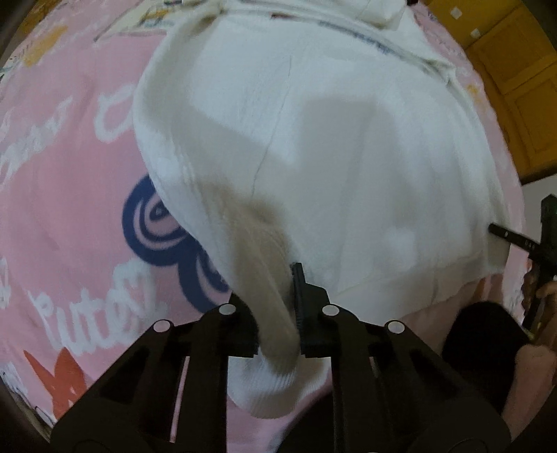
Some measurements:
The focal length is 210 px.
1. Is the surface at <182, 47> less than 33 cm away from where the picture was taken?
Yes
2. I'm wondering how far the surface at <105, 231> is from the surface at <208, 216>. I need it in centimetres. Tell me briefly.
Best guess: 9.4 cm.
3. Need depth of the surface at <208, 216> from the camera. I need it in centimetres. Tell me briefly.
Approximately 10.2 cm.
4. Work out how far the surface at <194, 135> is from the camera's viewpoint. I need it in centimetres. Tell me briefly.
It's roughly 14.3 cm from the lens.
5. the depth at the surface at <161, 233>? I need it in centimetres. Tell me briefly.
Roughly 13.0 cm from the viewpoint.
6. Range to the surface at <346, 267>? I need it in centimetres. Tell me briefly.
Looks like 16.0 cm.
